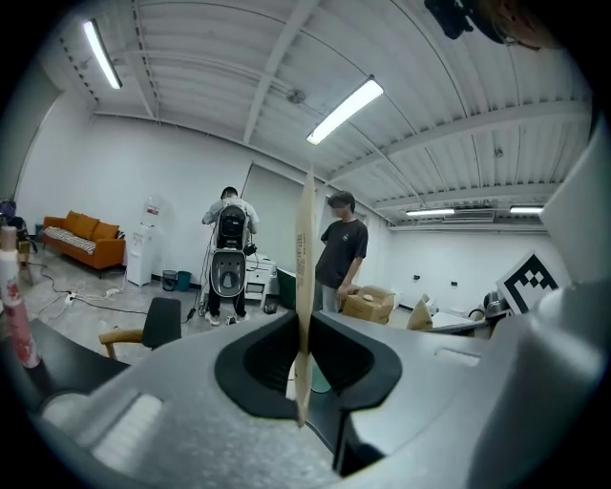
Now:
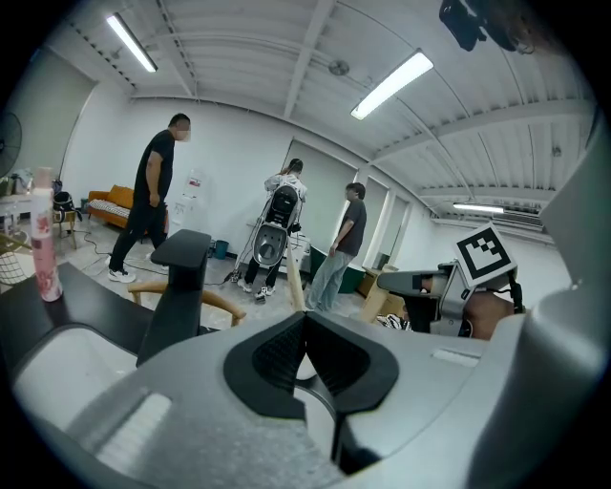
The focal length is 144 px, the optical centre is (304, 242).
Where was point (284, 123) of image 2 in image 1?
[243, 148]
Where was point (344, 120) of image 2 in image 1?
[300, 145]
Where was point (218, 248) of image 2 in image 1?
[180, 280]
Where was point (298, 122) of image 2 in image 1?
[257, 147]
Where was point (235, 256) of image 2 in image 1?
[199, 287]
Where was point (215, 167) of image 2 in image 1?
[173, 193]
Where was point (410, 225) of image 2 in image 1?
[369, 236]
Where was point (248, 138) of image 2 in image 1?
[207, 163]
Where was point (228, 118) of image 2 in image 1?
[188, 142]
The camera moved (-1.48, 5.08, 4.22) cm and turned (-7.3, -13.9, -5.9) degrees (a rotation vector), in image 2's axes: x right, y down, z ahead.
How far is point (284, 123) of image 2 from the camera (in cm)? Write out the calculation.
In image 1: (243, 148)
Lens distortion: too large to triangulate
Depth by eye ≈ 233.6 cm
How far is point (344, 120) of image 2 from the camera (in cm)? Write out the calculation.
In image 1: (300, 145)
Lens distortion: too large to triangulate
Depth by eye ≈ 202.0 cm
